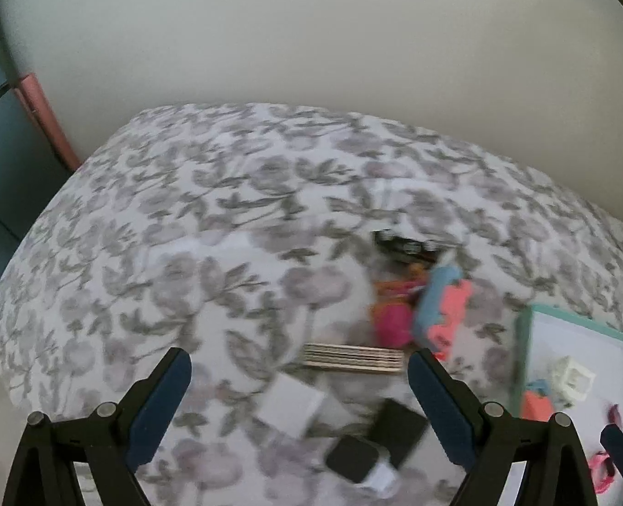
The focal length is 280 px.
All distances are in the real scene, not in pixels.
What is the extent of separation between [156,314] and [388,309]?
23.3cm

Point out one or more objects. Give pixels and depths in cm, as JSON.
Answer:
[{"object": "black box", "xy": [400, 430], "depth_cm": 16.8}, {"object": "white box", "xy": [291, 405], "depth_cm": 18.8}]

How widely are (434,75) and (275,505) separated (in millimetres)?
585

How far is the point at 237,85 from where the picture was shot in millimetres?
509

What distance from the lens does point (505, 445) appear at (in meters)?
0.048

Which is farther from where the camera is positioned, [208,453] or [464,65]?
[464,65]

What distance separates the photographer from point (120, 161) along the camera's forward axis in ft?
1.490

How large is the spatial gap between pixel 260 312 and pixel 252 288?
2.8 centimetres

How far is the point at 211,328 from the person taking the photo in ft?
0.826

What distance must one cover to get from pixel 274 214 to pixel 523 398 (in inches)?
12.66

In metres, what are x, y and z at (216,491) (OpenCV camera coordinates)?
(-0.079, 0.200, 0.164)

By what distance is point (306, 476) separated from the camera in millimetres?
173

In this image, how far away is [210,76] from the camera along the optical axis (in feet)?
1.665

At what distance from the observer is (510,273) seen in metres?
0.259

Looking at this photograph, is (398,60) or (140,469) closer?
(140,469)

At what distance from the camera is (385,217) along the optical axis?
31.0 cm

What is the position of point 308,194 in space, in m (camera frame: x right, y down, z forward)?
(-0.003, -0.072, 0.340)

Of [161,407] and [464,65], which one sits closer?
[161,407]
